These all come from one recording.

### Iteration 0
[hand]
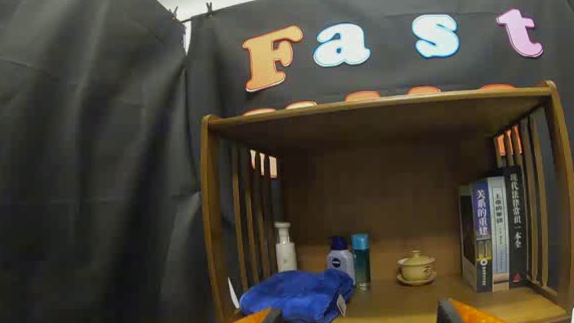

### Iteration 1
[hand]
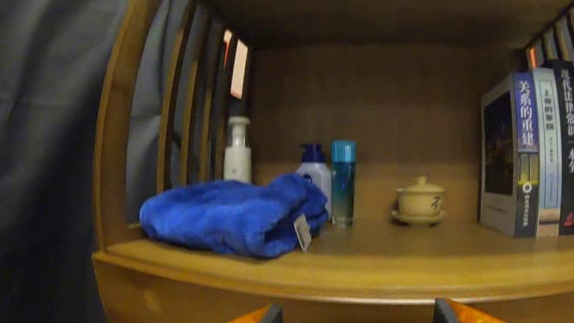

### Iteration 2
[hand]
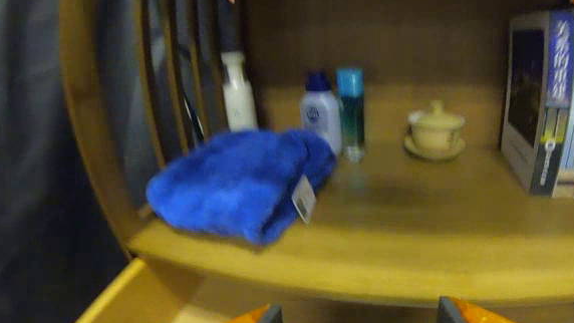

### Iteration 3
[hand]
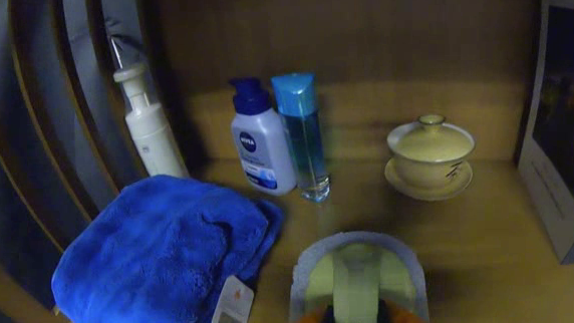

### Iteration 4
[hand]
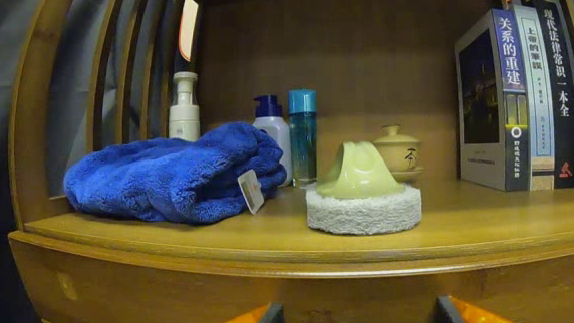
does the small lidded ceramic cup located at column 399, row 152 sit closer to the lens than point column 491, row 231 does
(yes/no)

No

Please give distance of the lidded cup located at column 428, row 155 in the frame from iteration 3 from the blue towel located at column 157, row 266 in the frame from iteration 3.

roughly 24.9 centimetres

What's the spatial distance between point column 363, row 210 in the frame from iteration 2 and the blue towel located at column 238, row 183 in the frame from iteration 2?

~13.9 centimetres

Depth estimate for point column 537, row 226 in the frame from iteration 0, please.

Close to 47.0 centimetres.

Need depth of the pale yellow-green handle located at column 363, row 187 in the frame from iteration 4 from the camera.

Around 19.3 centimetres.

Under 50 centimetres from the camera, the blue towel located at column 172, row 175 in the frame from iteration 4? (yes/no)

Yes

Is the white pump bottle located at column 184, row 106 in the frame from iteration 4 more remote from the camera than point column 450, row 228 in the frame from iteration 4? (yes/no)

Yes

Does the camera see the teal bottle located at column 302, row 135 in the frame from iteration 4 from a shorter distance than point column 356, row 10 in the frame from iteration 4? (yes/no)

Yes

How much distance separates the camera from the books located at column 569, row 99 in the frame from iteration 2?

It's roughly 24.8 centimetres from the lens.

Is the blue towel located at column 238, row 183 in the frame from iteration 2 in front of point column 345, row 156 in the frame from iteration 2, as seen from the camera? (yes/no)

Yes

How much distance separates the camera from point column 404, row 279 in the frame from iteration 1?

22.6 centimetres.

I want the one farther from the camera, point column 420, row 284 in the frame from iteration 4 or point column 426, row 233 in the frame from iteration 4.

Probably point column 426, row 233 in the frame from iteration 4.

